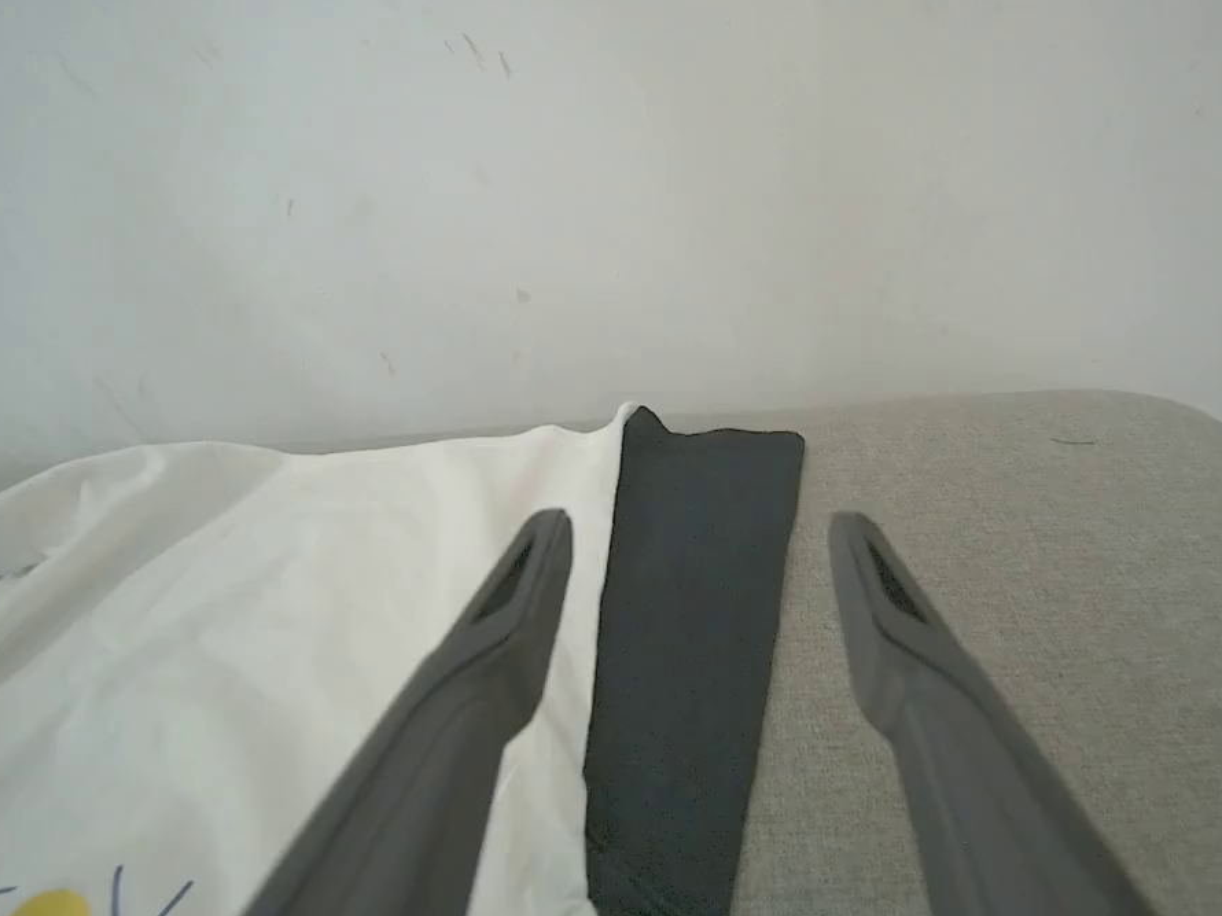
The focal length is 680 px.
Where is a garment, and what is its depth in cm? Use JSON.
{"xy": [710, 485], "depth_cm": 32.9}
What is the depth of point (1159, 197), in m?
0.456
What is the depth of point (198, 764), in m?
0.212
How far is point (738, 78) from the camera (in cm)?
42.8
